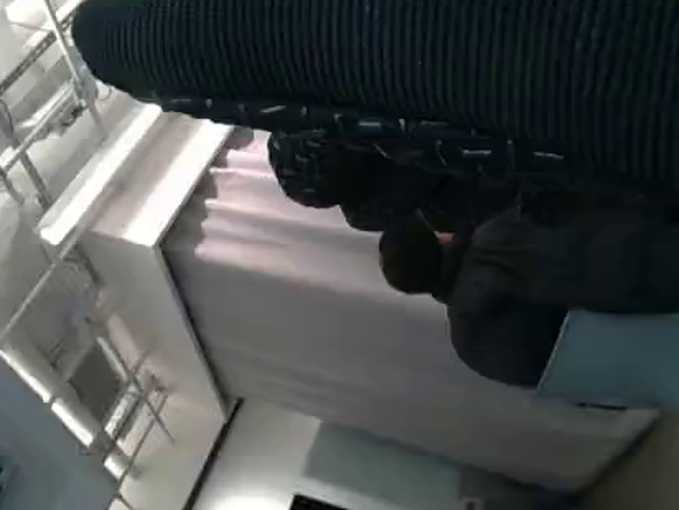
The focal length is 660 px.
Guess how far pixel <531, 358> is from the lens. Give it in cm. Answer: 115.7 cm.
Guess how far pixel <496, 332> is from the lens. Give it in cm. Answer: 114.8 cm.
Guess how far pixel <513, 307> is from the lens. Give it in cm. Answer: 113.3 cm.
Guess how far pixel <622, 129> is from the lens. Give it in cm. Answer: 5.7 cm.
